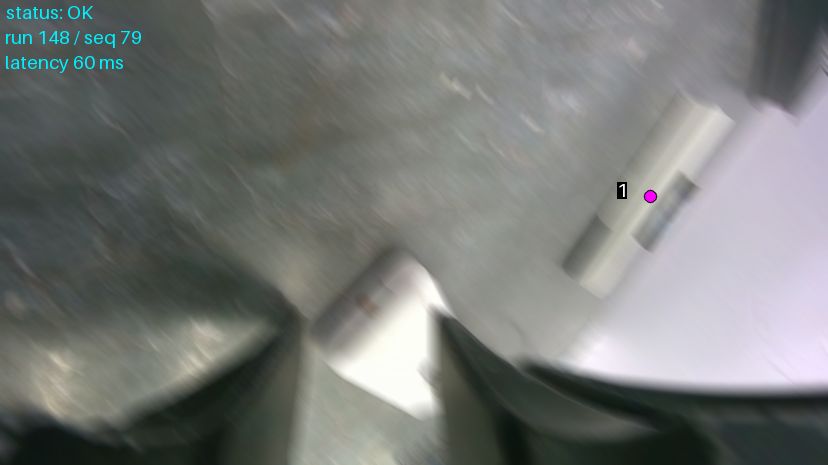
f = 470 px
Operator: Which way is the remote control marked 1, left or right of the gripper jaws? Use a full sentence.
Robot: With the gripper as reference, the remote control marked 1 sits to the right.
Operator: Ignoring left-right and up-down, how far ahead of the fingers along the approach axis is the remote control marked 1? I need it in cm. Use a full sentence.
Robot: The axial distance from the jaws to the remote control marked 1 is 16.8 centimeters.
